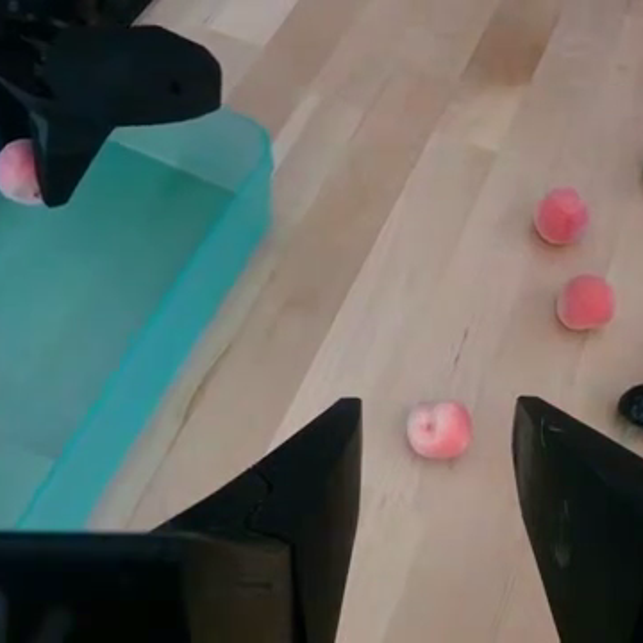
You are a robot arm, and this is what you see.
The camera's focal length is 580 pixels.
### What is the two-direction offset between the gripper axis and the pink peach? No need to be exact. Reply in plain English.
You'd go 20 millimeters to the right and 93 millimeters down.

### What is the two-direction offset between the gripper axis and the fruit? No need to be exact. Reply in plain English.
You'd go 195 millimeters to the left and 32 millimeters up.

### find the forward offset of the fruit from the fingertips along the tool axis
No need to be exact. Reply in plain English.
Around 201 millimeters forward.

